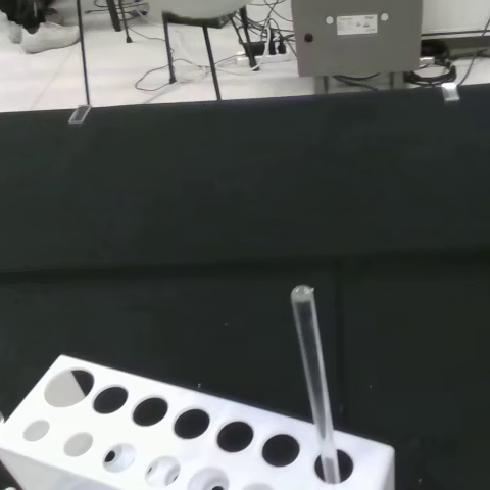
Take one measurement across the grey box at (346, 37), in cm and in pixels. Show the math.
Actual size ≈ 43.1 cm
Endpoints: (296, 37), (420, 37)
Size in the image = 420 - 296 = 124 px
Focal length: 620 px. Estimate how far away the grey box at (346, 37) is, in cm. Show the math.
Distance from the camera = focal length · actual size / size in the image = 620 · 43.1 / 124 = 215.5 cm
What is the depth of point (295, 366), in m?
0.506
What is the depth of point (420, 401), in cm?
47.3
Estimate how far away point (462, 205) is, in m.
0.648
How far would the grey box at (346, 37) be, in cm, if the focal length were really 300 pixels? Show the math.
Distance from the camera = focal length · actual size / size in the image = 300 · 43.1 / 124 = 104.3 cm
